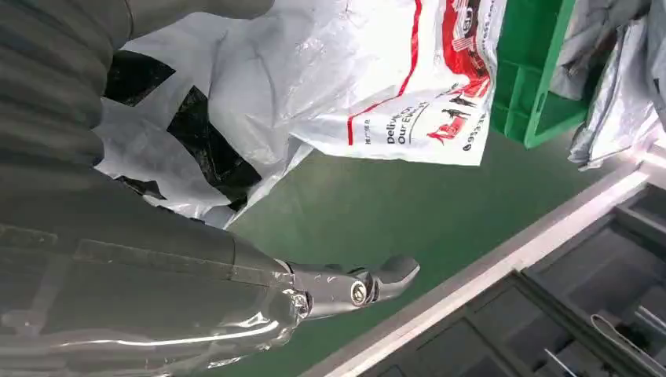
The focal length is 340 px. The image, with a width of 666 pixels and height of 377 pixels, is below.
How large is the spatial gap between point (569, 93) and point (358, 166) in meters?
0.251

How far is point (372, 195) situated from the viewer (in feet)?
1.434

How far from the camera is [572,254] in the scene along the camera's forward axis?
118.18 inches

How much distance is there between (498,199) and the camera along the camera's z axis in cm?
59.9

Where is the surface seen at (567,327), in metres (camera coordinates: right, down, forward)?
(1.811, 1.057, 2.607)

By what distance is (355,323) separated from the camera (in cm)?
59.5

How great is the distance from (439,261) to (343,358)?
2004mm

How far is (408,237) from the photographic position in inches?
20.89

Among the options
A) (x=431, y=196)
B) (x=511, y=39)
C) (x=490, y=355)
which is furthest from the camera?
(x=490, y=355)

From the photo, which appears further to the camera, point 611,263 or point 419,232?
point 611,263

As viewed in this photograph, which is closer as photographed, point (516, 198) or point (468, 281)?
point (516, 198)

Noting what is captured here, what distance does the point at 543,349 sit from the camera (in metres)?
2.551

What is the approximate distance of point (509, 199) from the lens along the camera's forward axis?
61.7cm

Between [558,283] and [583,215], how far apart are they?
623 mm

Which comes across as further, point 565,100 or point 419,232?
point 419,232

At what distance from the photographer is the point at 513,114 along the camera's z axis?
324 millimetres

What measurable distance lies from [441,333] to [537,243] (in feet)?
3.609

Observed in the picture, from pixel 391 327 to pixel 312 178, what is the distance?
2.334m

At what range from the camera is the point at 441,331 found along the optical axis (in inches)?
105.64

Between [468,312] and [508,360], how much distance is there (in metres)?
0.426

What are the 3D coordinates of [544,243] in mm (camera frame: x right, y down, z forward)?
(1785, 442, 2855)

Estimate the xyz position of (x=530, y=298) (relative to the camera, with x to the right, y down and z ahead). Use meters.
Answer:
(1.638, 0.893, 2.808)

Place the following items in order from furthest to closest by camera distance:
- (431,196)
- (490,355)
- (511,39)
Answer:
1. (490,355)
2. (431,196)
3. (511,39)
